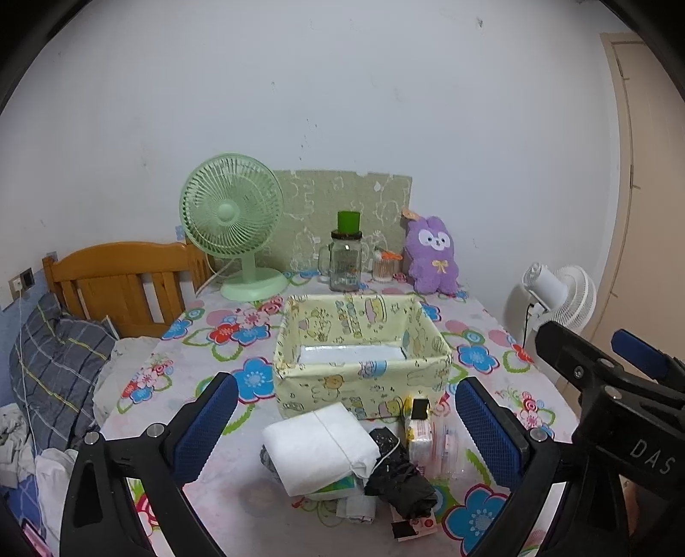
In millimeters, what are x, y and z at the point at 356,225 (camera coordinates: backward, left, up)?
(-577, -26, 167)

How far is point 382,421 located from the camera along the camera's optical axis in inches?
11.85

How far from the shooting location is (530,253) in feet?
2.546

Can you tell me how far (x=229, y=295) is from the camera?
57.7 cm

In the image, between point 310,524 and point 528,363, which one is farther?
point 528,363

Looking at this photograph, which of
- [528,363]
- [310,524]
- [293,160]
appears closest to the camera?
[310,524]

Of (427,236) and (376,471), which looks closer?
(376,471)

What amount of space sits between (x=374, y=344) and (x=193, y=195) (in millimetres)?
434

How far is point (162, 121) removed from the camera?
0.488 m

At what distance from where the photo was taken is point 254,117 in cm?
53.8

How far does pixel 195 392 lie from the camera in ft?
1.042

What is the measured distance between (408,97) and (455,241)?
448 millimetres

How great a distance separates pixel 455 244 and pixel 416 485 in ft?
2.320

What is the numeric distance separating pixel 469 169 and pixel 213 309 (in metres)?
0.774

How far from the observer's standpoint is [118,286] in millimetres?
665

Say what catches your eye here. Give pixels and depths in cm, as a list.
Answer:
- yellow fabric bin [362,343]: 41.6 cm

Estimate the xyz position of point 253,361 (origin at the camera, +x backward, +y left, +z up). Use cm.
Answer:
(-39.2, 14.6, -9.7)

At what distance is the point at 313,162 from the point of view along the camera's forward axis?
0.616 metres
